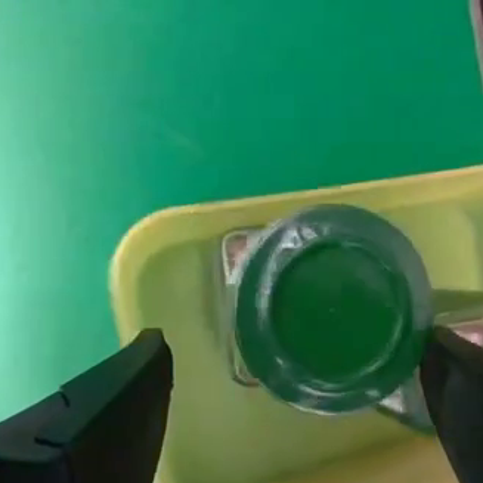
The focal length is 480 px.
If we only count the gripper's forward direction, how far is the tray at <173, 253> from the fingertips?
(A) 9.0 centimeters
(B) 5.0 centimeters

(A)

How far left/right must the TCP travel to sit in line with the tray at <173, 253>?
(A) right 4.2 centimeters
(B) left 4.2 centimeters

(B)

